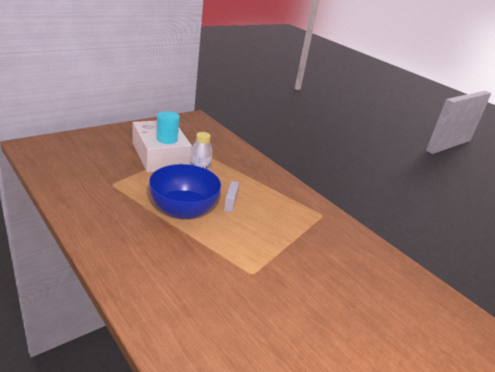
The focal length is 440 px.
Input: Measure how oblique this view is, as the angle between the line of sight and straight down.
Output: ~59°.
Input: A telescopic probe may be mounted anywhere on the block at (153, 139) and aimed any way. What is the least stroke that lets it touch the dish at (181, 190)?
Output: ~0.072 metres.
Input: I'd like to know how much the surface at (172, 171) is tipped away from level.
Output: ~82°.
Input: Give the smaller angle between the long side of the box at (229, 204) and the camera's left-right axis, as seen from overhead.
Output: ~83°.
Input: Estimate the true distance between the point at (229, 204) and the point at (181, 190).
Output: ~0.120 metres.
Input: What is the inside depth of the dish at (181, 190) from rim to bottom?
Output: ~0.053 metres.
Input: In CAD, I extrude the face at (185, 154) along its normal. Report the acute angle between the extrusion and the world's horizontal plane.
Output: ~0°.
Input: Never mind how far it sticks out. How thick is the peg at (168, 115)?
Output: ~0.050 metres.
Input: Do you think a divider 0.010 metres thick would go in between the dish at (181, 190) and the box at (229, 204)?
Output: Yes.
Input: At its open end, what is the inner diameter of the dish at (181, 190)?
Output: ~0.141 metres.
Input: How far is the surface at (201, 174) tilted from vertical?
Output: ~9°.
